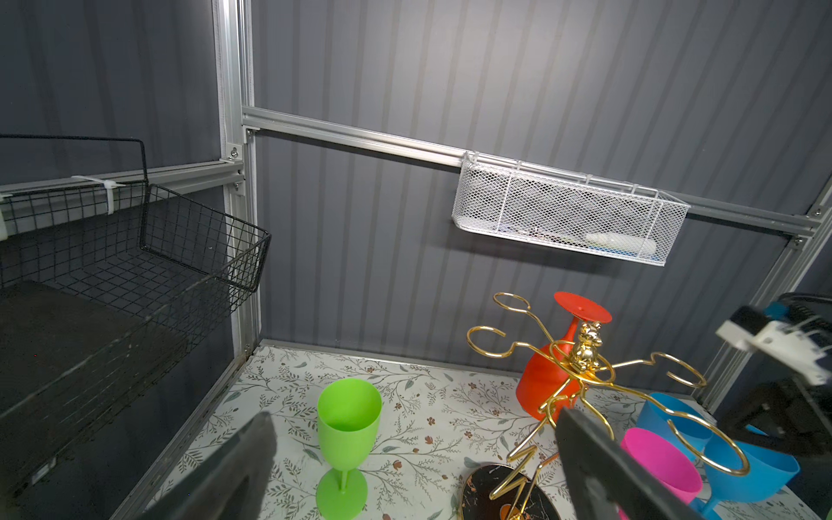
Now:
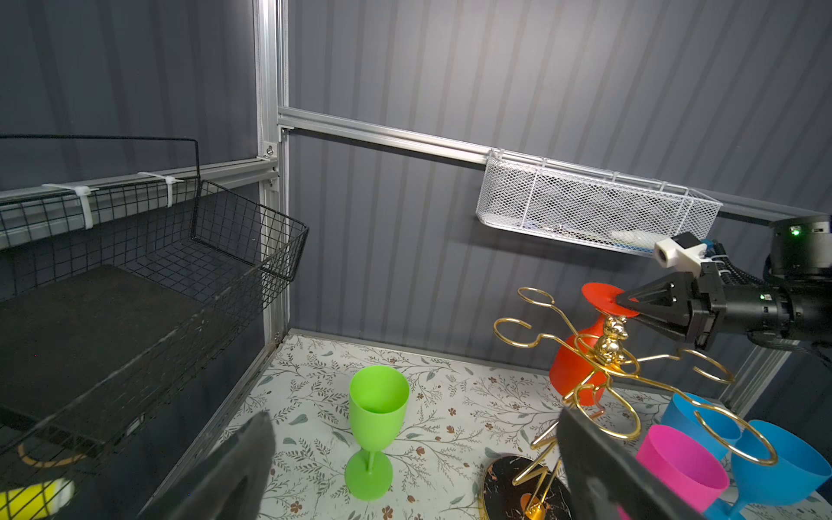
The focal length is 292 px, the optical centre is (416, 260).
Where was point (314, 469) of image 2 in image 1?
[283, 491]
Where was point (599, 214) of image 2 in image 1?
[572, 217]
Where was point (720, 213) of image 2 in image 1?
[689, 215]
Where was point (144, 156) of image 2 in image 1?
[79, 158]
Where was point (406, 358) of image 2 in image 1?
[384, 367]
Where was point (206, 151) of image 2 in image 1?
[158, 153]
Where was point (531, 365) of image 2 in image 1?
[512, 369]
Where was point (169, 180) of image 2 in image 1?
[109, 184]
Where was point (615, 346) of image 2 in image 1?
[590, 353]
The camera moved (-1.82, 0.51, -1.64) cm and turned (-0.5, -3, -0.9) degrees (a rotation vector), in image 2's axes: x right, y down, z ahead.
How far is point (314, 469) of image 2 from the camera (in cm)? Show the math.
Same point in image 1: (283, 491)
Lens distortion: small, but non-square pixels can throw off triangulation
Depth ≈ 45.2 cm
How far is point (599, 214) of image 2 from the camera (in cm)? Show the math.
Same point in image 1: (572, 217)
Lens distortion: small
Corrected for the turn = (572, 217) rotated by (0.5, 3, 0.9) degrees = (593, 216)
Shift in x = 593 − 599 = -6 px, too small to triangulate
Depth ≈ 50.7 cm
